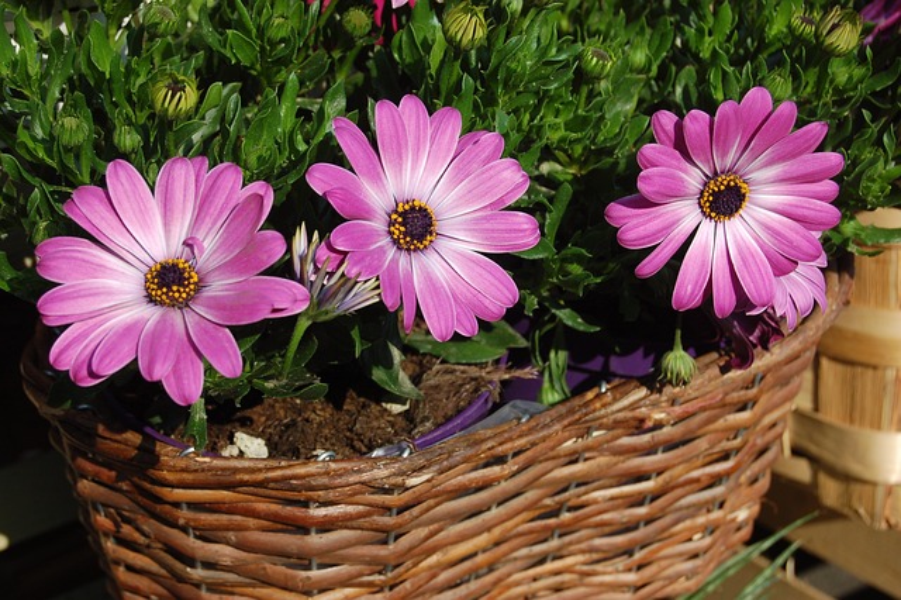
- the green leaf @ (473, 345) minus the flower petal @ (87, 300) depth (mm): 107
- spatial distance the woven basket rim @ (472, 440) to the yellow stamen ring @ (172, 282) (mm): 101
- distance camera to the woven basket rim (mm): 468
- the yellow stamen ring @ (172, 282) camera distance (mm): 418
